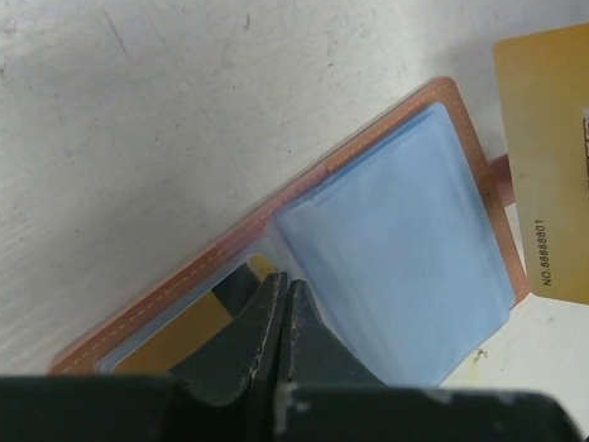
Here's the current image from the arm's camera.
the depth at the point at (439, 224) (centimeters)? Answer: 17.6 cm
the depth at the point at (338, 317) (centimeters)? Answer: 16.7 cm
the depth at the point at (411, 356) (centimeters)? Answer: 18.2 cm
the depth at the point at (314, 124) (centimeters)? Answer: 15.7 cm
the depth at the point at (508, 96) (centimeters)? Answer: 13.8 cm
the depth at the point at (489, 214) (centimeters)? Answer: 19.0 cm
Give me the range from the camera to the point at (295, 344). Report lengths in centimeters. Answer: 9.3 cm
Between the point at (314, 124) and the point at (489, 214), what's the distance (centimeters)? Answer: 8.2 cm
